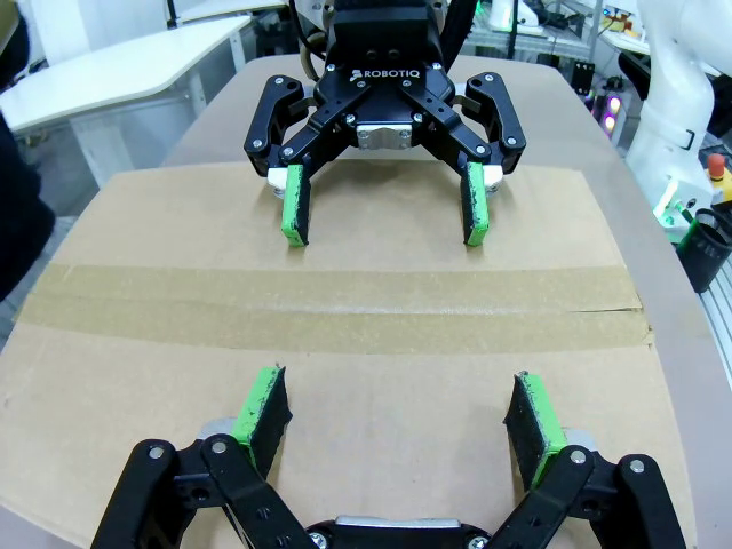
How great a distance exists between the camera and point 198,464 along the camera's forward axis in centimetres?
9.9

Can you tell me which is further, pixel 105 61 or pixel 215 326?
pixel 105 61

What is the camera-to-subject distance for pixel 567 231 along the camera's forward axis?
0.703 feet

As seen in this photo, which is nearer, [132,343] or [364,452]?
[364,452]

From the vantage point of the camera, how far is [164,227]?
23.6cm

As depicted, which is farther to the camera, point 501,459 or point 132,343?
point 132,343

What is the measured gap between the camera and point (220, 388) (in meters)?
0.157

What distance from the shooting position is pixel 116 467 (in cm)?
13.1

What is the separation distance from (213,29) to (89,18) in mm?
683

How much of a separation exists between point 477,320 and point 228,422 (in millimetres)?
115

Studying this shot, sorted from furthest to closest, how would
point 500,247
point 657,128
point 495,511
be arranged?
point 657,128, point 500,247, point 495,511

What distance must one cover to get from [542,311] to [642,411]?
65 millimetres

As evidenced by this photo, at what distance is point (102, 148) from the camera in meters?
1.437

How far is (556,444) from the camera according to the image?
0.096 meters

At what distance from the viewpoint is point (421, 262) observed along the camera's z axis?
20.5 cm

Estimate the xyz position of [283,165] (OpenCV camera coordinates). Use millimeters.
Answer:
(-44, -61, 211)

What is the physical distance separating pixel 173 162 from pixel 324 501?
48.1 centimetres

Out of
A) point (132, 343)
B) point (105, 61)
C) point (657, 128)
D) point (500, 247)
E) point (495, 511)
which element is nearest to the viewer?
point (495, 511)

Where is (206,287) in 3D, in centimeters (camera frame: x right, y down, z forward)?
(-8.1, 0.4, 20.0)

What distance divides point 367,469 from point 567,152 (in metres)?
0.462

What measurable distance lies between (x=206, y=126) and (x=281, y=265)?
437 millimetres

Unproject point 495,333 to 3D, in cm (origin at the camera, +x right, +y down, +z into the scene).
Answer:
(5.6, 2.3, 17.4)

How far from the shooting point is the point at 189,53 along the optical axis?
85.6 cm
